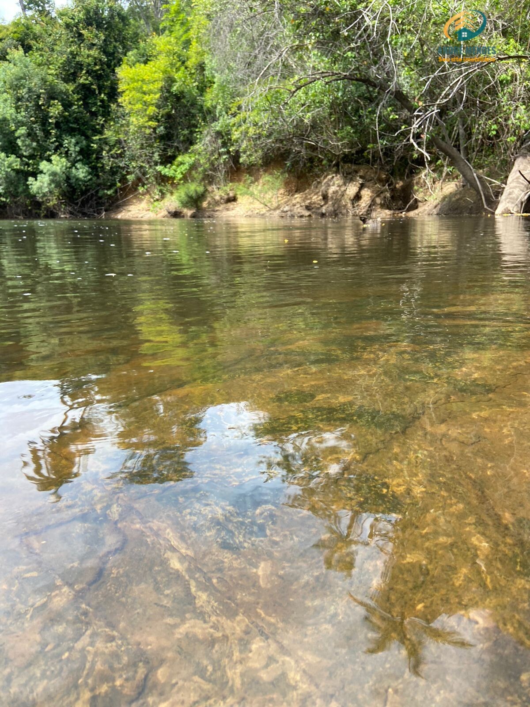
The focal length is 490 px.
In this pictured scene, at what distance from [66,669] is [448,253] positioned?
23.2ft

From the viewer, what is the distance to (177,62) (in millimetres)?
25297

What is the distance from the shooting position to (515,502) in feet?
4.19

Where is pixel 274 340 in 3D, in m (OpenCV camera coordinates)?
(0.05, -0.08, 2.96)

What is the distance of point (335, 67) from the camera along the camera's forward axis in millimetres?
13688

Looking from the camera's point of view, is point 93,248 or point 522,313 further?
point 93,248

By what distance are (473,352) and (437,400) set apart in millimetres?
747

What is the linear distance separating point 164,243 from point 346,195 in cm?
1172

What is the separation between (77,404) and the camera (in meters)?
2.09

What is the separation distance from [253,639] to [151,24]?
1830 inches

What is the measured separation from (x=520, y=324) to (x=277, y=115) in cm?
1601

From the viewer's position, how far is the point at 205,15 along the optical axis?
16.1 metres

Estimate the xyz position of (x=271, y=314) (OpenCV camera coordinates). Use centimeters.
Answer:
(5, -29, 365)

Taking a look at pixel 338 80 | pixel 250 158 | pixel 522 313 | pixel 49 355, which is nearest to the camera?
pixel 49 355

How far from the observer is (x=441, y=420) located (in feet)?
5.71

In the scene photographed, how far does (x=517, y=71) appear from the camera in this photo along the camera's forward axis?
10.5 m

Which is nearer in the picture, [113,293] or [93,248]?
[113,293]

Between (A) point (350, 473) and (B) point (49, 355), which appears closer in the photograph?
(A) point (350, 473)

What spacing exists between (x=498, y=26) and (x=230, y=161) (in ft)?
46.9

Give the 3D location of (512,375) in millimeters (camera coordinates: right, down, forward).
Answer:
(1092, 96, 2174)

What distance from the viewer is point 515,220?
1323 cm

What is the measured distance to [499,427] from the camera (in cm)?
167

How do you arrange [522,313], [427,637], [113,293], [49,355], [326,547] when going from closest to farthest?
[427,637]
[326,547]
[49,355]
[522,313]
[113,293]
